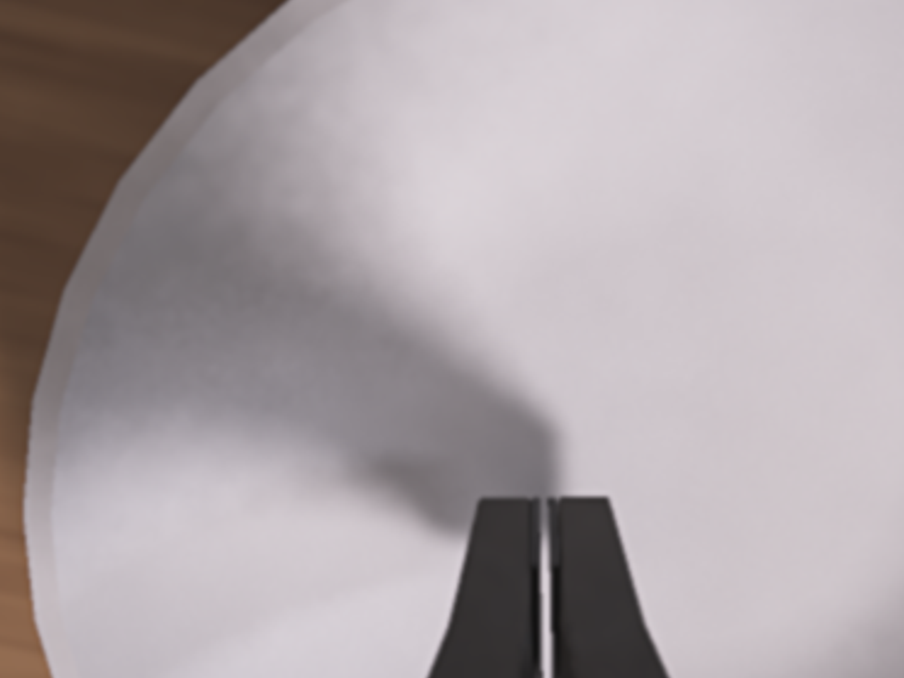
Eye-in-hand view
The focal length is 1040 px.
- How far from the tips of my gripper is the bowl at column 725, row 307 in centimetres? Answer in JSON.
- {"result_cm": 4.1}
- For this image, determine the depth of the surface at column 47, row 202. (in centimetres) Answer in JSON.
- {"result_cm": 14.4}
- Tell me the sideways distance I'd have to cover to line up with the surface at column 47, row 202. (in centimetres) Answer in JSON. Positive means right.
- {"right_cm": -6.9}
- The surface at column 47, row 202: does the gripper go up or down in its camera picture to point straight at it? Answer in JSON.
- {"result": "up"}
